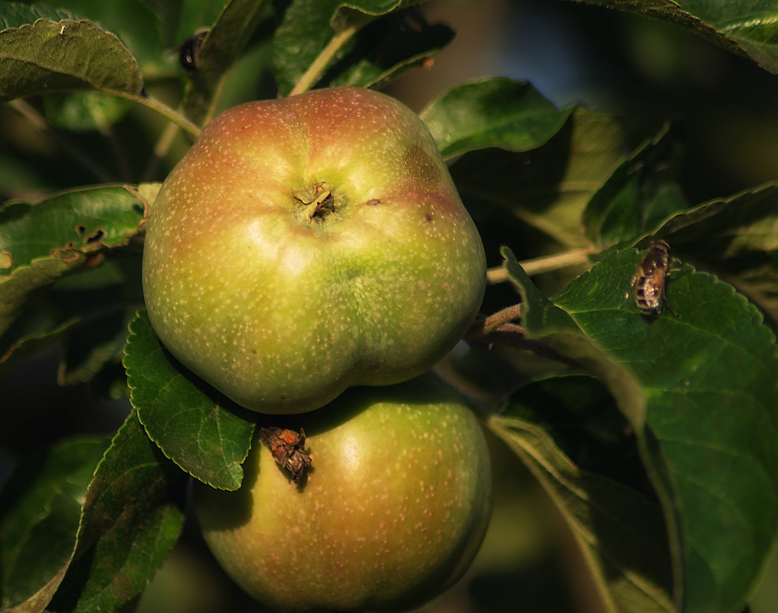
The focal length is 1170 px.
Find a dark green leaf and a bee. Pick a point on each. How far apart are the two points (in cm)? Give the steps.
Dark green leaf: at (185, 412), depth ≈ 23.1 cm
Bee: at (652, 279), depth ≈ 23.3 cm
Offset in the image plane ≈ 9.6 cm
Depth offset = 23.3 - 23.1 = 0.2 cm
Straight-line distance = sqrt(offset in the image plane^2 + depth offset^2) = sqrt(9.6^2 + 0.2^2) = 9.6 cm
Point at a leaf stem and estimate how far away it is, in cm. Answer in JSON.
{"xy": [543, 265], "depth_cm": 27.2}
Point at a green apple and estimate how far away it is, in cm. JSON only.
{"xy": [311, 251], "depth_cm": 21.4}
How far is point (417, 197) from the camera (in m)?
0.22
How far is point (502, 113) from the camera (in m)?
0.28
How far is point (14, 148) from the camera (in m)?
0.36
